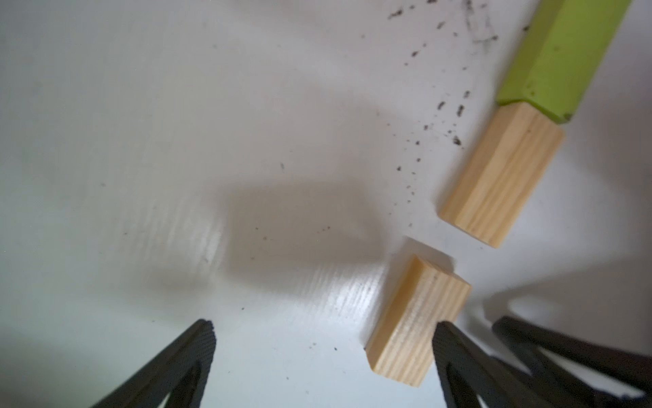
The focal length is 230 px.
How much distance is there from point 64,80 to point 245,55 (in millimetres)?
72

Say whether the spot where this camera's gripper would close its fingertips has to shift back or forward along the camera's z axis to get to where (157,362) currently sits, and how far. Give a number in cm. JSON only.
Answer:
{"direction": "back", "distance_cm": 2.6}

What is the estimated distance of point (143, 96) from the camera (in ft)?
0.312

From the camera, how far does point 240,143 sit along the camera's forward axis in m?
0.102

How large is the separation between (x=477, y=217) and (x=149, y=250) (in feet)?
0.510

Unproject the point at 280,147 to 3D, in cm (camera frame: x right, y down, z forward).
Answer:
(-2.1, -2.4, 10.4)

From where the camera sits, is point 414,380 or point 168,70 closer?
point 168,70

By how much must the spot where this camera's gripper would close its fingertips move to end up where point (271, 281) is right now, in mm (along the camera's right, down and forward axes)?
(-28, -13, 21)

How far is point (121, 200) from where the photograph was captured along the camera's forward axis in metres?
0.101

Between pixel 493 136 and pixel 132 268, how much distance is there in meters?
0.180

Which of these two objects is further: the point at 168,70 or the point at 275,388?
the point at 275,388

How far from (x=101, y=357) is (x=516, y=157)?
0.721 feet

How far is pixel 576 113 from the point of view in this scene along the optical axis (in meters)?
0.118

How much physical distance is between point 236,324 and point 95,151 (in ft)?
0.320

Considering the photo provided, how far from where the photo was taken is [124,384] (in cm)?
6.2

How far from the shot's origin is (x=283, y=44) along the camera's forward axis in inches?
3.82

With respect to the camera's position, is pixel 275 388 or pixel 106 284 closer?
pixel 106 284

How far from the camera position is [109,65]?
0.092 metres

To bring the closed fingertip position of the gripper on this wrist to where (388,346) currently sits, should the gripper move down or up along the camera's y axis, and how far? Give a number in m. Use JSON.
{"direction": "down", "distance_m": 0.019}

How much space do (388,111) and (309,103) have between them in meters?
0.037

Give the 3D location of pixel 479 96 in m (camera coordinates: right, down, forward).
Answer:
(0.075, -0.049, 0.110)

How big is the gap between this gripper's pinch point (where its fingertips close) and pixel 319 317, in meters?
0.028

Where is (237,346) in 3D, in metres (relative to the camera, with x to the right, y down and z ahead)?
(-0.046, 0.071, 0.120)

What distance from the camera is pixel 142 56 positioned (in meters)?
0.093

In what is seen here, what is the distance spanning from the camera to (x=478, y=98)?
0.110m
